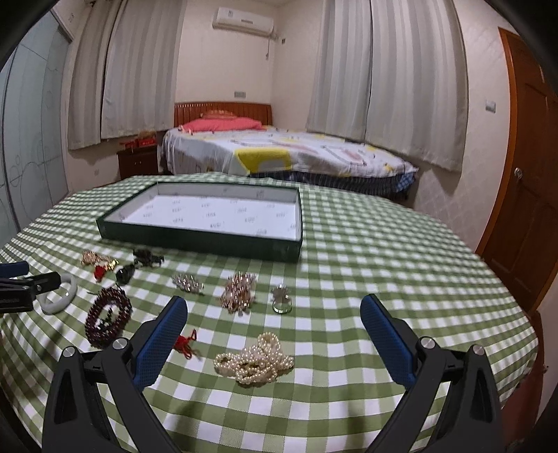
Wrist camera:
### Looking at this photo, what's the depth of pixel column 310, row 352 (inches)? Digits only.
6.2

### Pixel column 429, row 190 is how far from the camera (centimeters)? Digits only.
128.3

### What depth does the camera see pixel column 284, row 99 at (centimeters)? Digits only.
241.0

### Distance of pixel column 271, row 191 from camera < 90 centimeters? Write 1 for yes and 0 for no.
1

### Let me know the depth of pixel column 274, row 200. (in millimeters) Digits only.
435

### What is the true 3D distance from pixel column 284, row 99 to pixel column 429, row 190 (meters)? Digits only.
2.137

